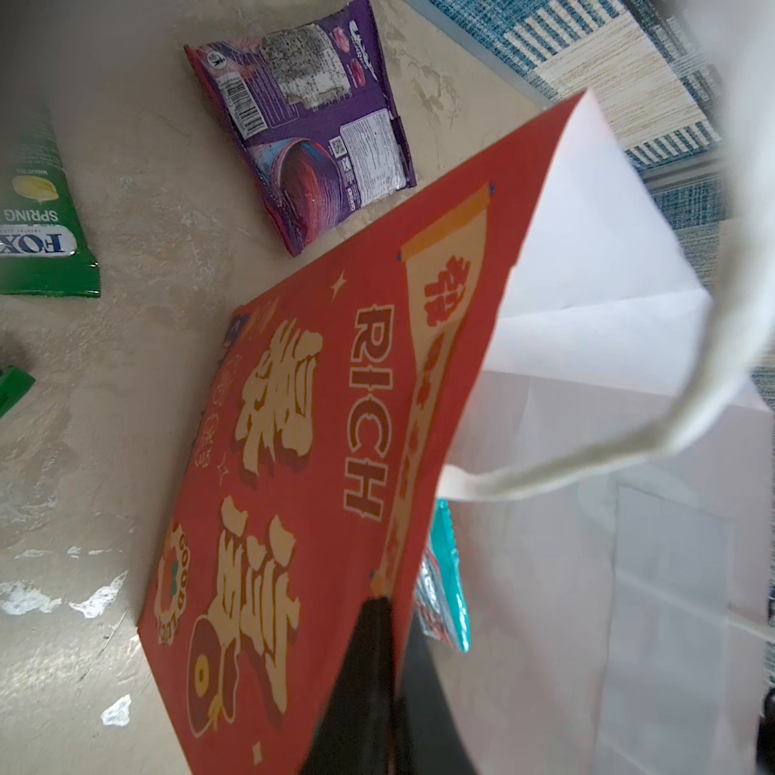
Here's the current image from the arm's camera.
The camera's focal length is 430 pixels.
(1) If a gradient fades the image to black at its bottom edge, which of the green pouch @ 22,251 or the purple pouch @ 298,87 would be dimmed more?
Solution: The green pouch
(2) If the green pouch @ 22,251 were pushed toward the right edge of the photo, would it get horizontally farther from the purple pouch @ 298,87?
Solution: No
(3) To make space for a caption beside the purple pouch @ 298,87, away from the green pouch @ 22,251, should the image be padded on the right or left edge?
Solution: Right
